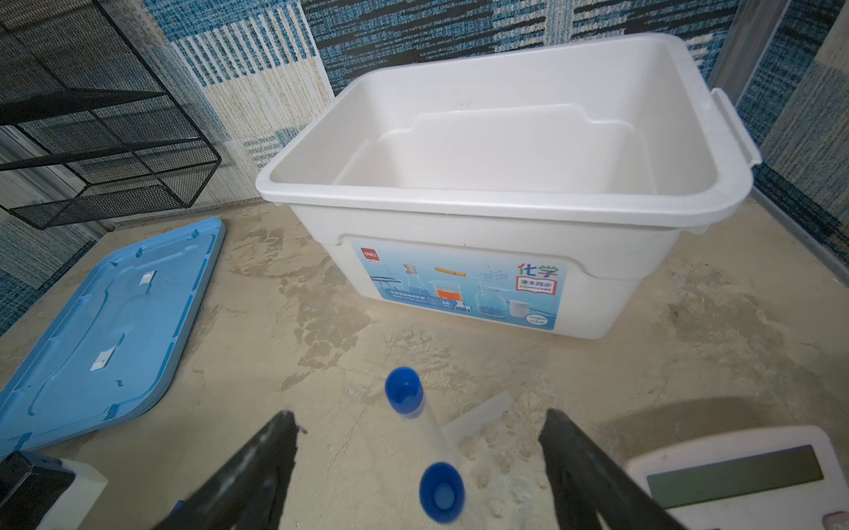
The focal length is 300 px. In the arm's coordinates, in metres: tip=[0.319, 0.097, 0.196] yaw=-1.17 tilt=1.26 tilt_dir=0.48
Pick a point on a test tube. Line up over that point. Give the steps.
Test tube: pixel (405, 392)
Where the gripper would land: (472, 514)
Gap right in the image ≈ -0.010 m
Gap up in the image ≈ 0.022 m
Image right, in the arm's axes = (cos(yaw), sin(yaw)) = (cos(-1.17), sin(-1.17)) = (0.390, -0.921)
Image up, in the arm's axes = (-sin(yaw), cos(yaw)) = (0.921, 0.390)
Move = gap right × image right + gap up × image up = -0.010 × (0.390, -0.921) + 0.022 × (0.921, 0.390) = (0.016, 0.018) m
Target = tip + move = (0.319, 0.097) + (0.016, 0.018) = (0.335, 0.115) m
Distance to move = √(0.016² + 0.018²) = 0.024 m
Already lined up (within 0.02 m)? 0.024 ≥ 0.02, so no
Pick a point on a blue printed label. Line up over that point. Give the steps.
Blue printed label: pixel (502, 288)
Where the gripper would land: (472, 514)
Gap right in the image ≈ 0.050 m
Gap up in the image ≈ 0.131 m
Image right, in the arm's axes = (cos(yaw), sin(yaw)) = (cos(-1.17), sin(-1.17)) = (0.390, -0.921)
Image up, in the arm's axes = (-sin(yaw), cos(yaw)) = (0.921, 0.390)
Move = gap right × image right + gap up × image up = 0.050 × (0.390, -0.921) + 0.131 × (0.921, 0.390) = (0.140, 0.005) m
Target = tip + move = (0.319, 0.097) + (0.140, 0.005) = (0.459, 0.102) m
Distance to move = √(0.140² + 0.005²) = 0.140 m
Already lined up (within 0.02 m)? 0.140 ≥ 0.02, so no
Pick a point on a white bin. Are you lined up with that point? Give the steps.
White bin: pixel (541, 177)
Where the gripper would land: (472, 514)
Gap right in the image ≈ 0.131 m
Gap up in the image ≈ 0.304 m
Image right, in the arm's axes = (cos(yaw), sin(yaw)) = (cos(-1.17), sin(-1.17)) = (0.390, -0.921)
Image up, in the arm's axes = (-sin(yaw), cos(yaw)) = (0.921, 0.390)
Move = gap right × image right + gap up × image up = 0.131 × (0.390, -0.921) + 0.304 × (0.921, 0.390) = (0.331, -0.002) m
Target = tip + move = (0.319, 0.097) + (0.331, -0.002) = (0.650, 0.095) m
Distance to move = √(0.331² + (-0.002)²) = 0.331 m
Lined up (within 0.02 m)? 0.331 ≥ 0.02, so no
